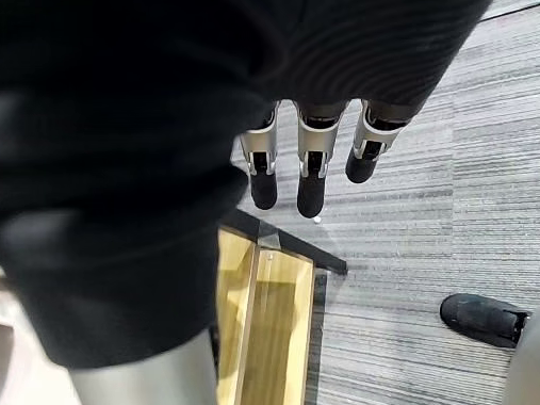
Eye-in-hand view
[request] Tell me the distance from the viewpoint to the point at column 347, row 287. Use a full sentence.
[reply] Looking through the camera, the point at column 347, row 287 is about 60.5 cm away.
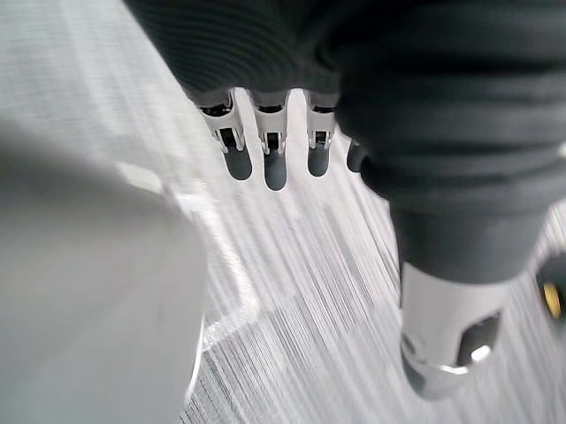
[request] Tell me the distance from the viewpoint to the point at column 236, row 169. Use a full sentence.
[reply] Looking through the camera, the point at column 236, row 169 is about 16.0 cm away.
